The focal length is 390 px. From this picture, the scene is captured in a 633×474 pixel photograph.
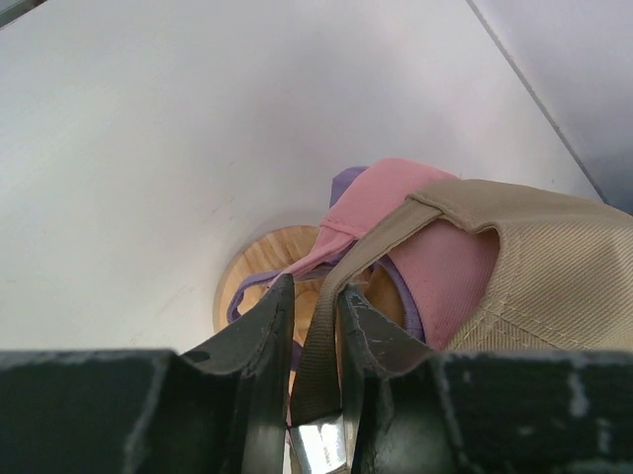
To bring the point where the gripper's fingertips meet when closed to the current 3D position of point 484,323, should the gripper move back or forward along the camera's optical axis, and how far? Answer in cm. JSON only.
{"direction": "back", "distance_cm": 2.6}

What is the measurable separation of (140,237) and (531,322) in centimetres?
27.5

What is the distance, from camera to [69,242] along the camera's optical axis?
0.916 feet

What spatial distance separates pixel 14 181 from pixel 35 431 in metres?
0.311

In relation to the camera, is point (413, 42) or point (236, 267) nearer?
point (236, 267)

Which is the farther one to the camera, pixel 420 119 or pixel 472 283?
pixel 420 119

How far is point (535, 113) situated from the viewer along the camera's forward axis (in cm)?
55.3

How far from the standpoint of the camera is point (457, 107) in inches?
18.88

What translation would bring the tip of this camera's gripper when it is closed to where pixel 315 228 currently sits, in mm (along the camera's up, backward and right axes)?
(27, -202, -2)

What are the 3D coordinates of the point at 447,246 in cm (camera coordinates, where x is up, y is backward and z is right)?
(-0.3, -14.4, 4.8)

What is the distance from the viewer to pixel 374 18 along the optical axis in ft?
1.425

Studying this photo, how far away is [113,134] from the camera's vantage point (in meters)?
0.300

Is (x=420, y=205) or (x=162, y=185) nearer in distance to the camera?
(x=420, y=205)

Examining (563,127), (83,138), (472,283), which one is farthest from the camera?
(563,127)

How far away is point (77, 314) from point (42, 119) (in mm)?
145

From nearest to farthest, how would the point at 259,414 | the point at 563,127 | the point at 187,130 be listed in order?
the point at 259,414, the point at 187,130, the point at 563,127

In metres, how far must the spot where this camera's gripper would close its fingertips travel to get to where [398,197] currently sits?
0.055

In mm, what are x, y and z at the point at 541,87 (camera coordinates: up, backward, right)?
(222, -562, 328)

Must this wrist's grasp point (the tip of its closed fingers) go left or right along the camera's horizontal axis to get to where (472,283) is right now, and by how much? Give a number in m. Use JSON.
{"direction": "right", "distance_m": 0.056}

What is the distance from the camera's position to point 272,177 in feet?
1.171

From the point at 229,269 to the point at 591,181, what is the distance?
0.593m

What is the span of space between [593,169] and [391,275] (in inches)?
24.72

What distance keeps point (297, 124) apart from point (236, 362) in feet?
1.087

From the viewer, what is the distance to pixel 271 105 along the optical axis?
14.34 inches

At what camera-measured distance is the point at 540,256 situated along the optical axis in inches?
5.07

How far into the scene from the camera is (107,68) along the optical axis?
30.3 cm

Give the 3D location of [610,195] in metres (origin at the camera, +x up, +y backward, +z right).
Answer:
(0.070, -0.620, 0.474)
